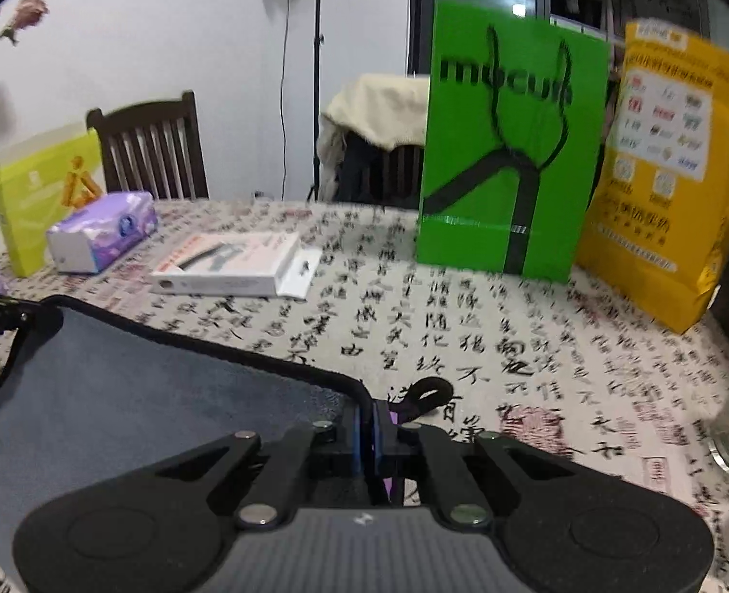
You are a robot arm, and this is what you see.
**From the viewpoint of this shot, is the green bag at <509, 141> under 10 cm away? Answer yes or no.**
no

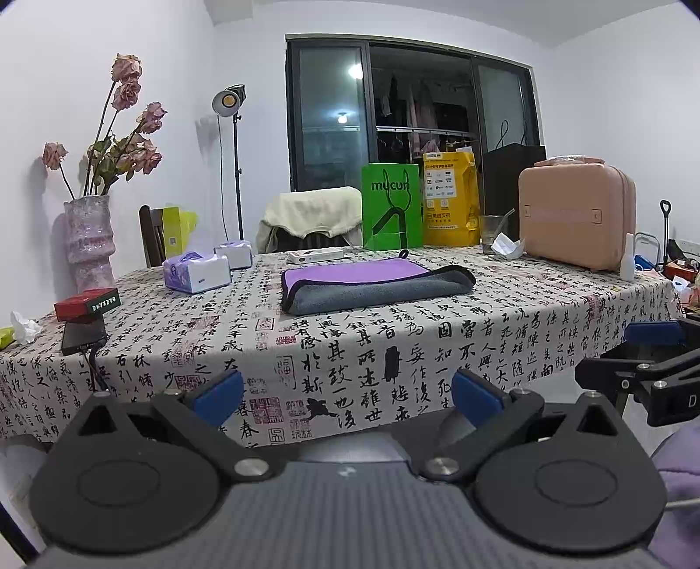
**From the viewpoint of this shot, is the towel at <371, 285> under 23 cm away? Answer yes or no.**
no

